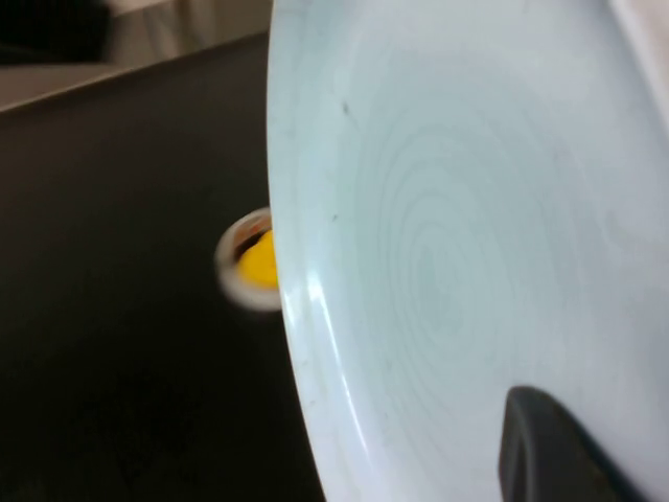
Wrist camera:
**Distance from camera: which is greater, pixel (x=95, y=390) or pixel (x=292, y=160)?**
pixel (x=95, y=390)

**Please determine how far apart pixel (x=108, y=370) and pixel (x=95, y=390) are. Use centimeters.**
1.7

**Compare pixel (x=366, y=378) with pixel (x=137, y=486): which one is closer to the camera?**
pixel (x=366, y=378)

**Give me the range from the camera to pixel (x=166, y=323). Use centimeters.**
49.9

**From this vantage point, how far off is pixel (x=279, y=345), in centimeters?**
49.2

